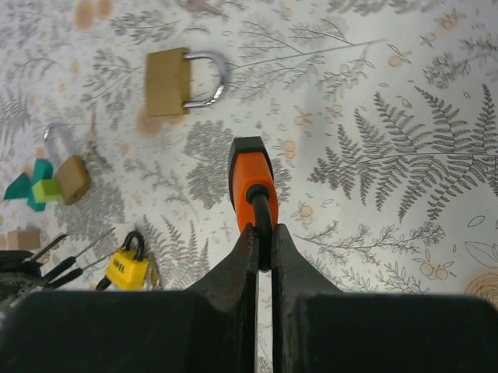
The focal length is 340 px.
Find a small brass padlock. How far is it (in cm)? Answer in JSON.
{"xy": [169, 101], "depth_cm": 34.7}
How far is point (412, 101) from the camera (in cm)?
25.1
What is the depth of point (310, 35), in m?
0.286
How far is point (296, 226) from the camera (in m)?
0.303
